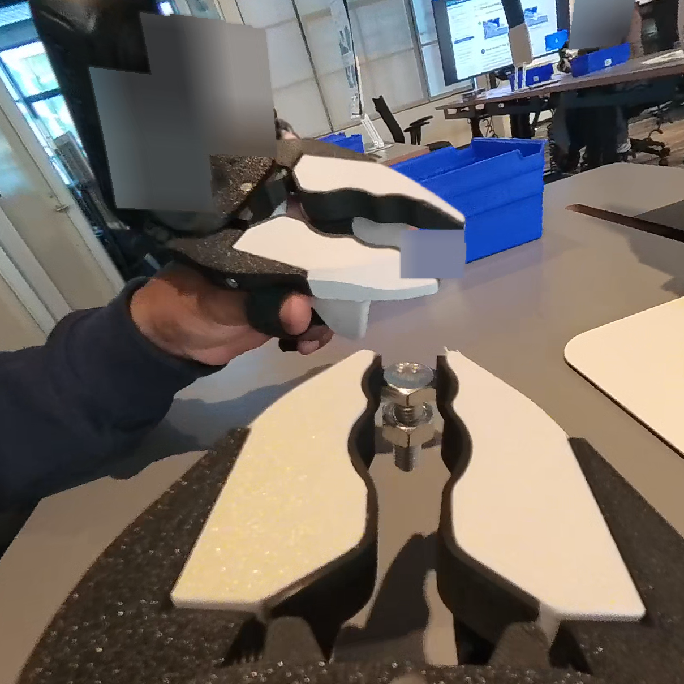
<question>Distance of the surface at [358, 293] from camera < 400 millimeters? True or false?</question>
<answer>true</answer>
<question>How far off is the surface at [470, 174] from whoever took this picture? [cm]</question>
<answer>Estimated at 47.2 centimeters.</answer>
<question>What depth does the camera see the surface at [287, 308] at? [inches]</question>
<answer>8.7 inches or so.</answer>
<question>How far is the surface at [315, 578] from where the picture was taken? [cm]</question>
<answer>It's 6.5 centimeters away.</answer>
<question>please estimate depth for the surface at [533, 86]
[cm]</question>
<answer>It's roughly 319.4 centimeters from the lens.</answer>
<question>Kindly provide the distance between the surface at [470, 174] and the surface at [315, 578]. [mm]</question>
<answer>477 millimeters or so.</answer>
